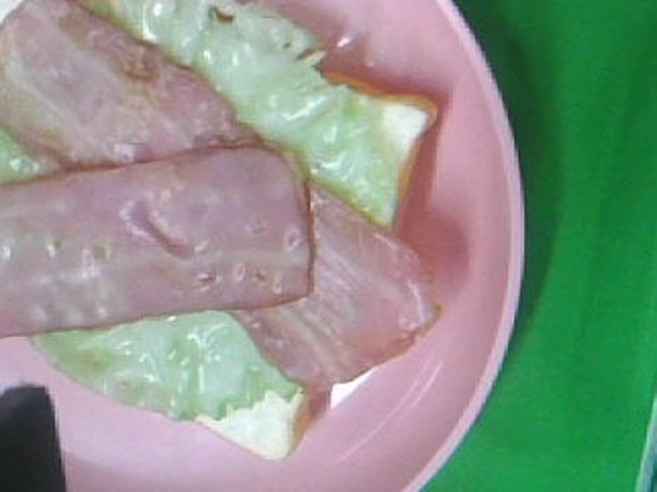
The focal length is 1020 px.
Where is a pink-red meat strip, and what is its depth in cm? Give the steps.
Location: (203, 229)
Edges: (90, 170), (107, 322)
Apparent span = √((107 − 90)² + (322 − 170)²) = 153 px
Real span ≈ 4.2 cm
Depth = focal length × real span / apparent span = 1020 × 4.2 / 153 = 28.0 cm
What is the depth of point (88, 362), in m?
0.284
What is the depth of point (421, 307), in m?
0.261
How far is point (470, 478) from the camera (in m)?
0.305
